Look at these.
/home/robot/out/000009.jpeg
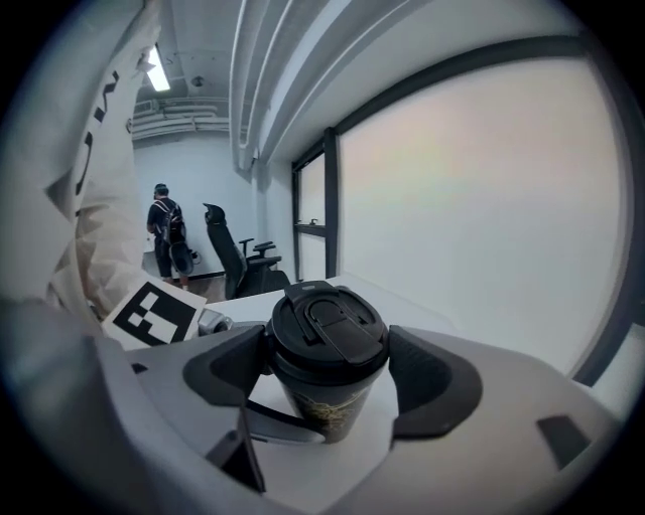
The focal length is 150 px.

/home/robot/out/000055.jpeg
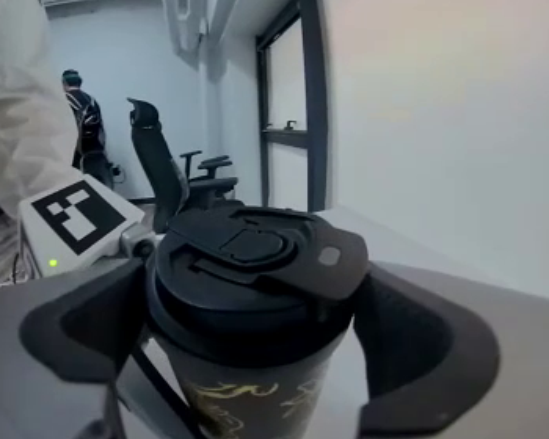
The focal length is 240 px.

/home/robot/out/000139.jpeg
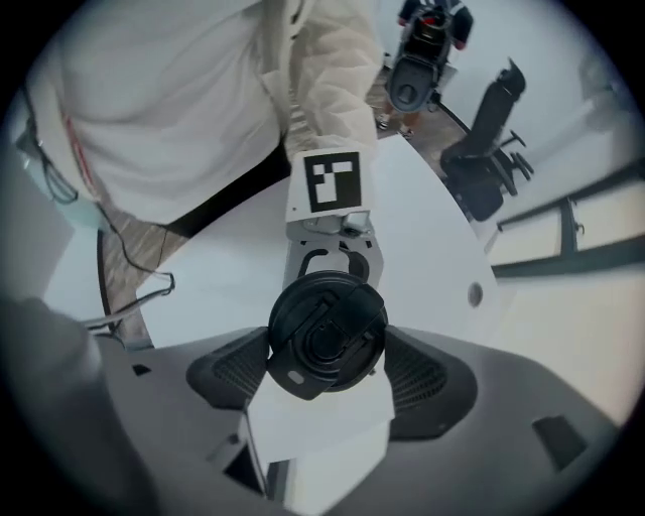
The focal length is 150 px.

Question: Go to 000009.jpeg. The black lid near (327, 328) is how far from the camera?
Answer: Approximately 9.5 cm.

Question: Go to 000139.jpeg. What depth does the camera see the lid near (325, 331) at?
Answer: I'd estimate 10.0 cm.

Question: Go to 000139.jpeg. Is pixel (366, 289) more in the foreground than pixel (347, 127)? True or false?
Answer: true

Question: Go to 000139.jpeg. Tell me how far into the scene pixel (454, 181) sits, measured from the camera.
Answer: Depth: 82.1 cm.

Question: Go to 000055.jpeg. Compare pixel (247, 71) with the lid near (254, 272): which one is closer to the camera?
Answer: Going with the lid near (254, 272).

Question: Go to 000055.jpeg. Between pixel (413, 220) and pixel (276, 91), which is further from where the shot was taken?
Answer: pixel (276, 91)

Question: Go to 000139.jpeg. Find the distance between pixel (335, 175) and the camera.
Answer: 12.5 cm.

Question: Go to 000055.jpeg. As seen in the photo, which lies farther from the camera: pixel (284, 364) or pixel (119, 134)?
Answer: It's pixel (119, 134).

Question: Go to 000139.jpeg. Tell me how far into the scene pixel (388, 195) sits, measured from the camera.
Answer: 33.4 cm from the camera.

